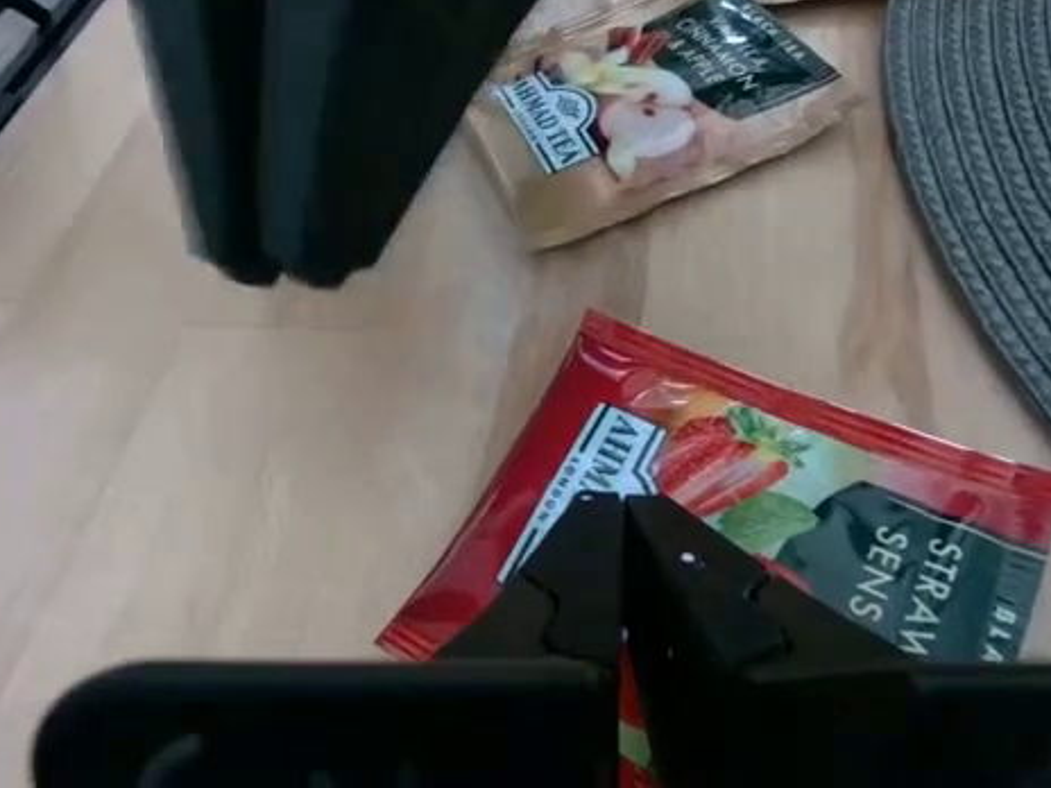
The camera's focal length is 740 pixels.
[request] Is the brand label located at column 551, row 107 closer to the camera than the red strawberry tea packet located at column 902, row 524? Answer closer if so, farther if not.
[reply] Farther.
[request] Looking at this image, is the red strawberry tea packet located at column 902, row 524 placed to the right or the left of the brand label?
[reply] Right.
[request] The beige packet located at column 671, row 89 is where the red strawberry tea packet located at column 902, row 524 has to end up. Which way does it move, left or right?
[reply] Left.
[request] Would a robot that picked up the beige packet located at column 671, row 89 and carried it to the red strawberry tea packet located at column 902, row 524 need to move it farther from the camera or closer to the camera?
[reply] Closer.
